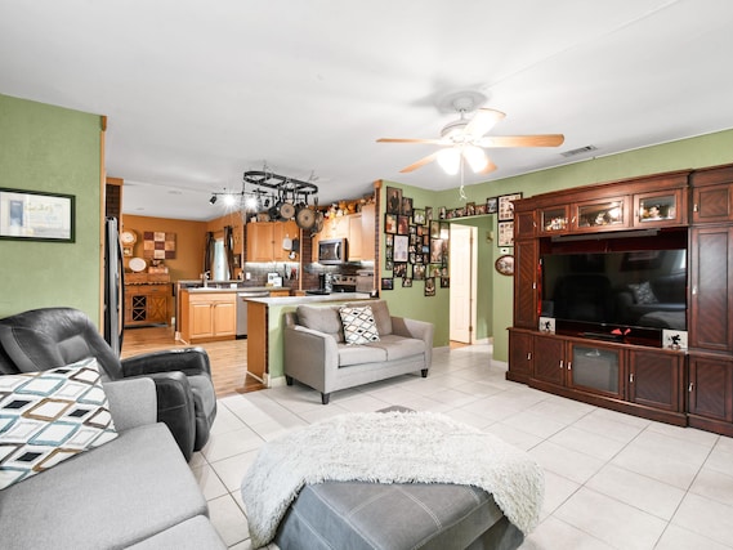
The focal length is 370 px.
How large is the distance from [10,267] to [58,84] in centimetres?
139

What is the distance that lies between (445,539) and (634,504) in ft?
4.93

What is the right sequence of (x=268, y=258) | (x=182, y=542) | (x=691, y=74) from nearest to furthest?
(x=182, y=542), (x=691, y=74), (x=268, y=258)

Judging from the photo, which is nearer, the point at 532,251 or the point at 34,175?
the point at 34,175

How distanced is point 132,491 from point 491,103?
3083 mm

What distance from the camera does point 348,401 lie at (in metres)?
3.66

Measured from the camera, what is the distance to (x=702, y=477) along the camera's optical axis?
7.63ft

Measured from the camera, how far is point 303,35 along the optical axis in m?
2.02

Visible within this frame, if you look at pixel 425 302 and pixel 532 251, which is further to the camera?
pixel 425 302

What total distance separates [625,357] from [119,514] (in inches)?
154

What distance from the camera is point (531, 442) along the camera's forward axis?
2.79 meters

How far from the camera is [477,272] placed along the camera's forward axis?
6.76 metres

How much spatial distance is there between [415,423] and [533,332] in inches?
104

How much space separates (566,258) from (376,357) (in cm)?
234

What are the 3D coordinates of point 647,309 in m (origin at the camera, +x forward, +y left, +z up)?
(3.41, -2.65, -0.33)

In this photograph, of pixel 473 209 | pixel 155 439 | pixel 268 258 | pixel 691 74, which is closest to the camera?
pixel 155 439

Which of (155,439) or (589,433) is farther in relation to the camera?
(589,433)

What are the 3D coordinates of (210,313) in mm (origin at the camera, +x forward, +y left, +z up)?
(6521, 2756, -685)

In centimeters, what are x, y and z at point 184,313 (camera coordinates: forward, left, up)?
(648, 319, -68)

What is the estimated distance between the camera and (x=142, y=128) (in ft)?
11.0

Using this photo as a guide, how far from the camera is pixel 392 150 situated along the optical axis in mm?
3866

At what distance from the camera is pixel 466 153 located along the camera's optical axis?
2620 mm

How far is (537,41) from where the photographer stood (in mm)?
2025
